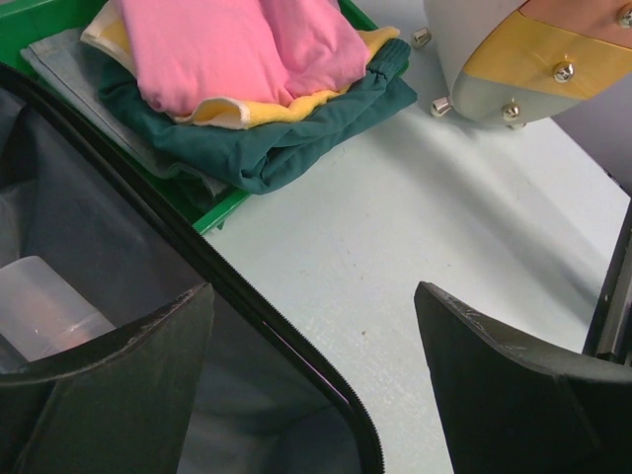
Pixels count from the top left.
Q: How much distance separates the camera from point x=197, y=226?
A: I'd say 30.5 cm.
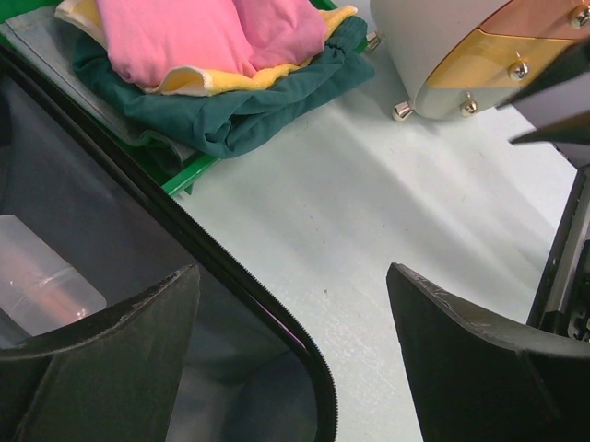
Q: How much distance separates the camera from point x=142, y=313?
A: I'd say 9.5 cm.
